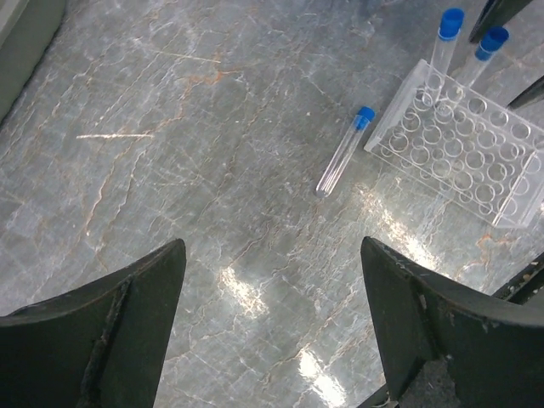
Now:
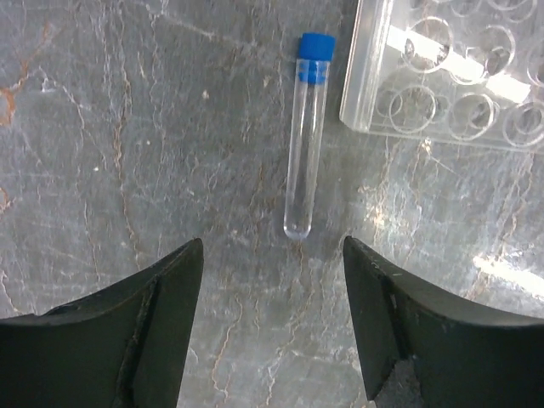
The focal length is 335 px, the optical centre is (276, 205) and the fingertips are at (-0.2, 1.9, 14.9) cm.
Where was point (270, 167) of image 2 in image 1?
[321, 158]
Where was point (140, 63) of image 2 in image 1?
[287, 89]
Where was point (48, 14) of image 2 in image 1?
[260, 56]
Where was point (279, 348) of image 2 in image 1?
[275, 270]
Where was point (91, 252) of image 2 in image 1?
[203, 161]
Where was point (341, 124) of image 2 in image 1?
[363, 152]
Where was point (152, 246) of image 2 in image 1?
[239, 172]
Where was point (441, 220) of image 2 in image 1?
[395, 222]
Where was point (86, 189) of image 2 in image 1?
[225, 128]
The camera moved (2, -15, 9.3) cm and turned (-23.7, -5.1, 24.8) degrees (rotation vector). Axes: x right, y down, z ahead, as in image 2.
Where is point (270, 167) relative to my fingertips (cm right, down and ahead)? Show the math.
Match in image 1: (321, 158)
Lens distortion: small
With the camera's turn undone = (321, 158) rotated by (23.7, 5.1, -24.8) degrees = (300, -25)
Shift in y = -25 - 167 = -192 px
Pixels from centre = -25 - 205 = -230 px
Depth = (focal length * move down - pixels from centre * move ahead) / shift = (335 * (-15) - (-230) * 9.3) / (-192) = (-5025 - (-2139)) / (-192) = -2886 / (-192) = 15.0 cm
Right of the camera = (x - centre x) * depth / focal length = (270 - 276) * 15.0 / 335 = -0.3 cm
Down from the camera = (y - centre y) * depth / focal length = (167 - 205) * 15.0 / 335 = -1.7 cm
Offset = (right, down, depth) - fingertips = (-0.3, -1.7, 15.0) - (-0.2, 1.9, 14.9) = (-0.1, -3.6, 0.1) cm
Between the fingers? no
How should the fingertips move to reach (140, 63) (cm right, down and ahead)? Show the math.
Match in image 1: (287, 89)
Lens distortion: small
With the camera's turn undone = (287, 89) rotated by (23.7, 5.1, -24.8) degrees = (224, -99)
Shift in y = -99 - 63 = -162 px
Pixels from centre = -99 - 205 = -304 px
Depth = (focal length * move down - pixels from centre * move ahead) / shift = (335 * (-15) - (-304) * 9.3) / (-162) = (-5025 - (-2827.2)) / (-162) = -2197.8 / (-162) = 13.6 cm
Right of the camera = (x - centre x) * depth / focal length = (140 - 276) * 13.6 / 335 = -5.5 cm
Down from the camera = (y - centre y) * depth / focal length = (63 - 205) * 13.6 / 335 = -5.8 cm
Offset = (right, down, depth) - fingertips = (-5.5, -5.8, 13.6) - (-0.2, 1.9, 14.9) = (-5.3, -7.7, -1.3) cm
Between the fingers? no
